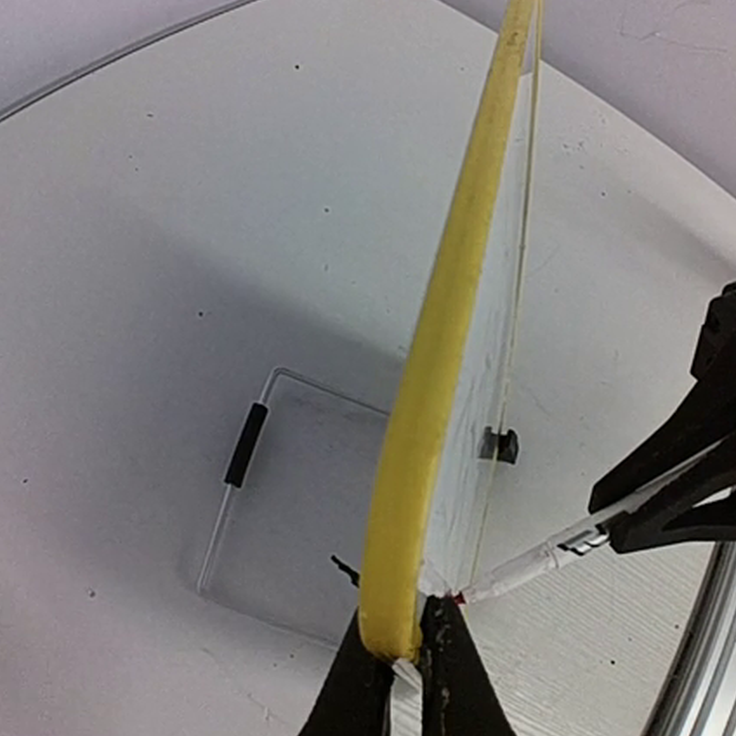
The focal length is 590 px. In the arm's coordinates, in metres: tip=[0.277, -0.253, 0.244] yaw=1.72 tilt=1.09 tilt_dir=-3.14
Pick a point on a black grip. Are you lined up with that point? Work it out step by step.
Black grip: pixel (247, 441)
Where the gripper would land if lowered straight down: (292, 661)
Offset right in the picture ≈ -0.038 m
Offset up in the picture ≈ 0.130 m
Picture right, in the arm's axes = (cos(yaw), sin(yaw)) = (cos(1.72), sin(1.72)) = (-0.149, 0.989)
Picture up, in the arm's axes = (-sin(yaw), cos(yaw)) = (-0.989, -0.149)
Move = offset right · picture right + offset up · picture up = -0.038 · (-0.149, 0.989) + 0.130 · (-0.989, -0.149) = (-0.123, -0.057) m
Goal = tip + move = (0.277, -0.253) + (-0.123, -0.057) = (0.154, -0.310) m
Length of the move = √((-0.123)² + (-0.057)²) = 0.136 m
Lined up (within 0.02 m)? 0.136 ≥ 0.02, so no
